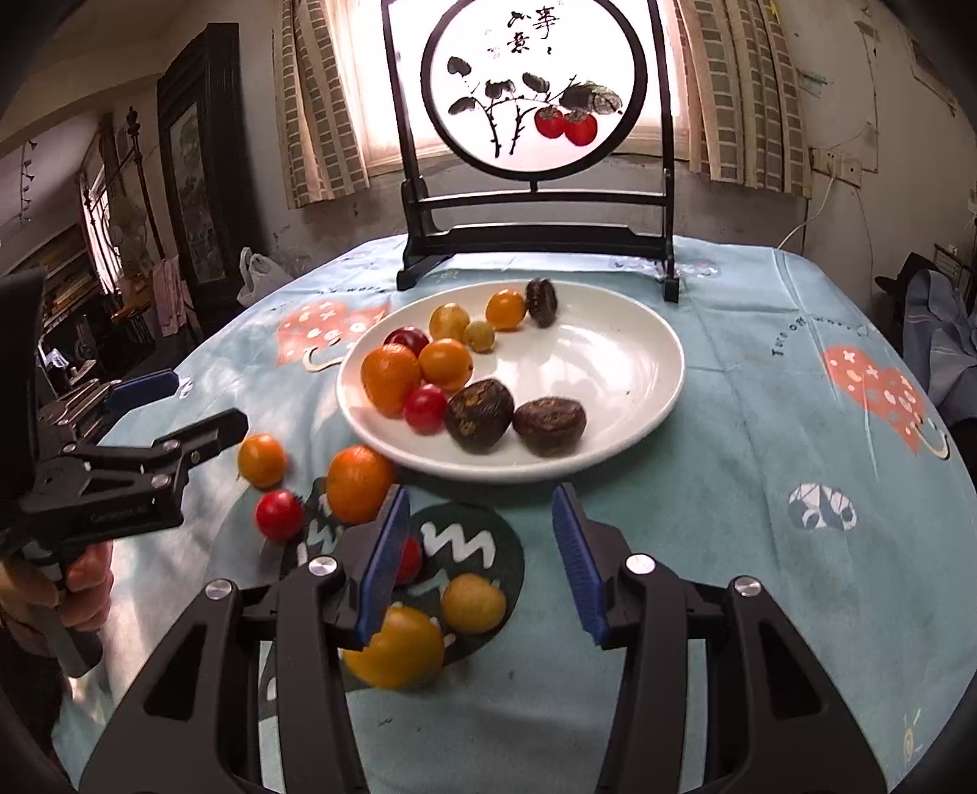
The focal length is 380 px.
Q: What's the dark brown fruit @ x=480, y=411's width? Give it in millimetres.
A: ~42 mm
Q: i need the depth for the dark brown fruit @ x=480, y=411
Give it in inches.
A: ~8.4 in
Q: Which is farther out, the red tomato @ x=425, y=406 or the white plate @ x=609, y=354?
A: The white plate
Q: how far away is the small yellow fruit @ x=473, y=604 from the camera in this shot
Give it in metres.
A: ~0.139 m
